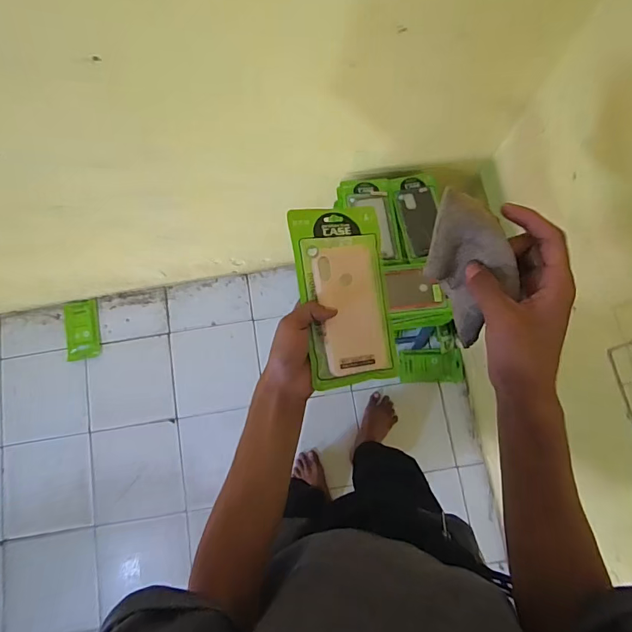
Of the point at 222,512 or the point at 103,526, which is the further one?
the point at 103,526

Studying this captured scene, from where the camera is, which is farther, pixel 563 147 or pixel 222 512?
pixel 563 147

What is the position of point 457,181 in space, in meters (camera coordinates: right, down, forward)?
(0.370, -0.351, 1.125)

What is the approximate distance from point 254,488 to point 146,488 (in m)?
1.237

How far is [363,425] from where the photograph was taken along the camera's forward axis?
1490 millimetres

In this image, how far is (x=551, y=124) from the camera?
801mm

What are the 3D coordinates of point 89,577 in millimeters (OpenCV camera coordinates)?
(-761, 877, 1447)

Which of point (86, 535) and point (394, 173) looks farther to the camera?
point (86, 535)

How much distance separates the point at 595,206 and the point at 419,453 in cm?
99.2

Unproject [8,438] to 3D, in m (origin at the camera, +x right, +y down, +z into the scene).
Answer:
(-1.098, 0.439, 1.539)

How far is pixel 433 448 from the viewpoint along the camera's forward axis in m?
1.468

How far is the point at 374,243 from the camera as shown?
52.7cm

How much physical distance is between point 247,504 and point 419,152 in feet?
2.633

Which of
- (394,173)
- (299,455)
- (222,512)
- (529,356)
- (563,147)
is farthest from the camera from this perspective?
(299,455)

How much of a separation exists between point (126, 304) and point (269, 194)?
756 mm

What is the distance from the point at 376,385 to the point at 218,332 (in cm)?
60.0

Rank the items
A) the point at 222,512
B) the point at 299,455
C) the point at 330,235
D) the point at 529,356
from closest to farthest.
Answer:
the point at 529,356 < the point at 222,512 < the point at 330,235 < the point at 299,455

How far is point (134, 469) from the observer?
1.501 m

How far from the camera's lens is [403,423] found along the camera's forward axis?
149.1 centimetres

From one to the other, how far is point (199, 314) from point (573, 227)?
1200 millimetres

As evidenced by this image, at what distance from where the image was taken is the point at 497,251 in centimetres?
35.2

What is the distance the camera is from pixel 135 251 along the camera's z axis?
1365 mm

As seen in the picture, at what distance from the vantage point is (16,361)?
1.553 meters
